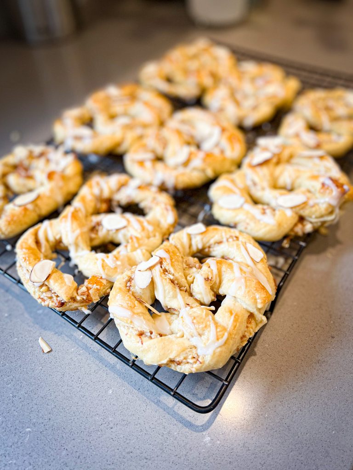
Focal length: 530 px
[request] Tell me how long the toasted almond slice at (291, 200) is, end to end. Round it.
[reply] 2 cm
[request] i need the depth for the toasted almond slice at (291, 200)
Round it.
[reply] 37 cm
